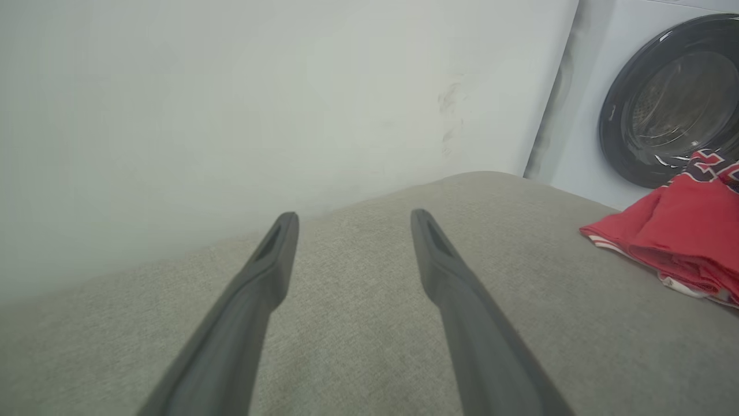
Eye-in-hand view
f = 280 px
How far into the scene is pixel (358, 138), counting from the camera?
~0.551 metres
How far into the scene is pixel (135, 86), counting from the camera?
~0.328 metres
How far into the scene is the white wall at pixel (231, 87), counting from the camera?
~0.389 metres
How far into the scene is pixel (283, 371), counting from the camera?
~0.163 metres
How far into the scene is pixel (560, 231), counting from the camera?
~0.333 metres
